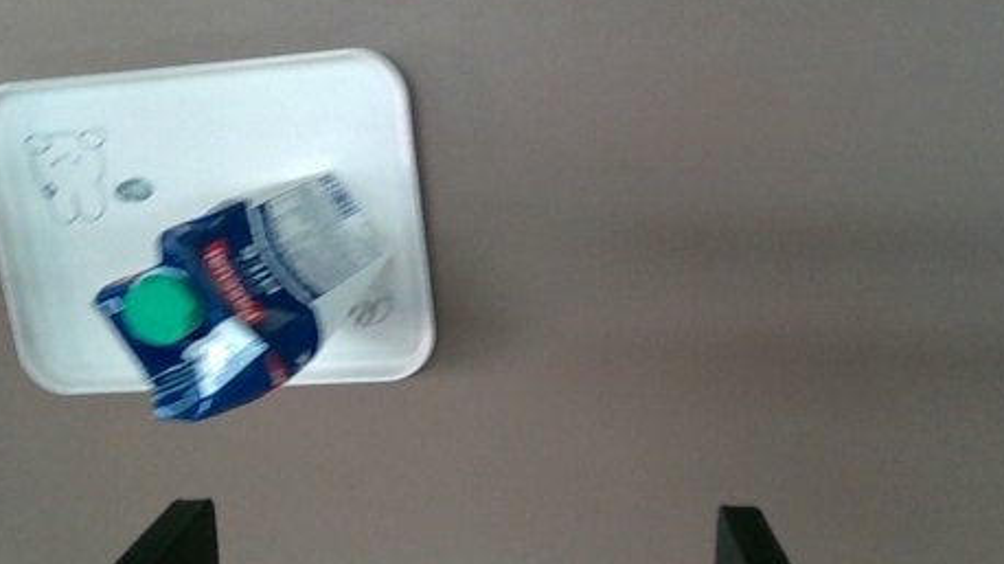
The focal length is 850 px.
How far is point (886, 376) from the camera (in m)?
0.543
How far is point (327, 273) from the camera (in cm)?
49.8
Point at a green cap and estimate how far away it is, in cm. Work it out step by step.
Location: (163, 308)
Endpoints: (128, 330), (192, 287)
Size in the image = √((192 - 128)² + (330 - 287)²) = 77 px
Physical size ≈ 3.5 cm
Distance = focal length × physical size / size in the image = 850 × 3.5 / 77 = 38.6 cm
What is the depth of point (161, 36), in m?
0.564
